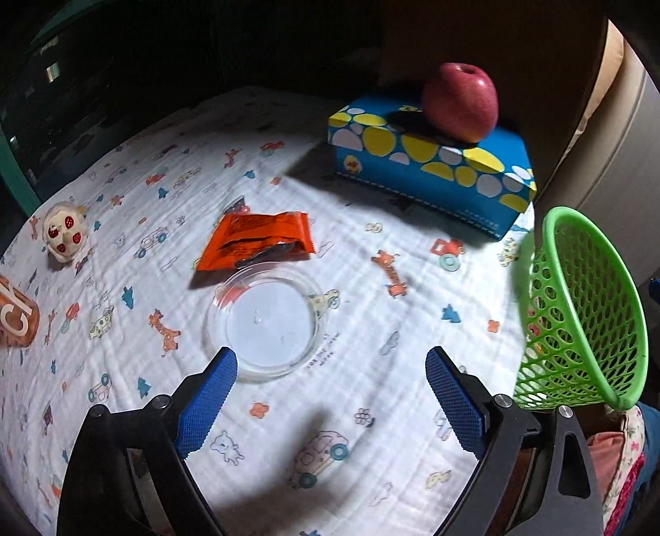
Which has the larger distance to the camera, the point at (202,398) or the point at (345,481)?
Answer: point at (345,481)
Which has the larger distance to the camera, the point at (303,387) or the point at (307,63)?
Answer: point at (307,63)
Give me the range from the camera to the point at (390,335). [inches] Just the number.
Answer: 7.7
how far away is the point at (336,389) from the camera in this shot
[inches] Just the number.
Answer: 6.9
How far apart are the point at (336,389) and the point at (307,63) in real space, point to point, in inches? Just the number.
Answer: 25.7
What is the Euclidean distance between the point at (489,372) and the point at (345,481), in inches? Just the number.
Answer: 5.6
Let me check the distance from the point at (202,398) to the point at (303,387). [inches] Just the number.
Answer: 4.2
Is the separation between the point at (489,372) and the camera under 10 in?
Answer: yep
